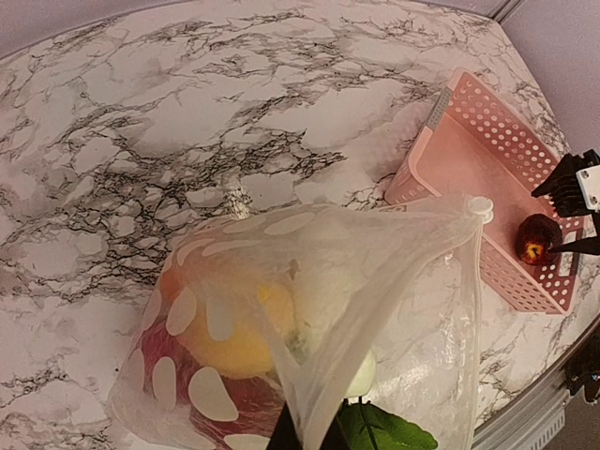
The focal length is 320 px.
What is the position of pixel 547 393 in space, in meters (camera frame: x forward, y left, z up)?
(0.355, -0.384, -0.256)

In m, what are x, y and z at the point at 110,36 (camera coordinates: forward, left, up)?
(0.333, 0.280, 0.279)

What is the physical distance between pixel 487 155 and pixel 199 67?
0.42 meters

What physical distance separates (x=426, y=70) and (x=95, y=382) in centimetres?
60.3

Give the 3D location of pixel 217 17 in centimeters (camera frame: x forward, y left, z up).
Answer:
(37.6, 12.9, 31.1)

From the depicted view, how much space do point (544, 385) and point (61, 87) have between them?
0.82 meters

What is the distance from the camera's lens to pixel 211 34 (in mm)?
366

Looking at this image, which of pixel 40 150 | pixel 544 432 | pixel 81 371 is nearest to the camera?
pixel 81 371

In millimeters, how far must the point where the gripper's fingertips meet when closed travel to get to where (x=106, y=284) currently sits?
269

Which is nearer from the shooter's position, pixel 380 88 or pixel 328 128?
pixel 328 128

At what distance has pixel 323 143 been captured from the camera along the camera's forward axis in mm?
359

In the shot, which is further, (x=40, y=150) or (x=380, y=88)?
(x=380, y=88)

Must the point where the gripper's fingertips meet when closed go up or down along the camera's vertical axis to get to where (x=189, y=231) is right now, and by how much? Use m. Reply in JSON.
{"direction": "up", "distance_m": 0.054}

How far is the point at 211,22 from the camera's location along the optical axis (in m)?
0.37

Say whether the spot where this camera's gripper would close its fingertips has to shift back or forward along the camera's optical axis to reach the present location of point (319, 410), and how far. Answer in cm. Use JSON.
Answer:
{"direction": "back", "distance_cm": 1.8}

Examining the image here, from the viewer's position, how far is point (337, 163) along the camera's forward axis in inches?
14.04

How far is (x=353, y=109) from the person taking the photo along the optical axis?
38.1cm

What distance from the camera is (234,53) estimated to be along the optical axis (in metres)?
0.36

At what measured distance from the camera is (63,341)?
0.25 m

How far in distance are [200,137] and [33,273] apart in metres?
0.24

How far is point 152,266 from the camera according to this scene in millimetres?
287

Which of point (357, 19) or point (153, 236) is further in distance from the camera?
point (357, 19)

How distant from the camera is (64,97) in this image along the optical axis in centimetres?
30.0

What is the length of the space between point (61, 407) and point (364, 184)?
0.42 meters

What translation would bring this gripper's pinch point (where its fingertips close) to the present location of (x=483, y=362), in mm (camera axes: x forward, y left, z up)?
(246, -226, -115)

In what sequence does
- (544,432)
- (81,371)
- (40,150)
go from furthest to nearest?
(544,432), (40,150), (81,371)

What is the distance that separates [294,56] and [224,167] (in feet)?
0.62
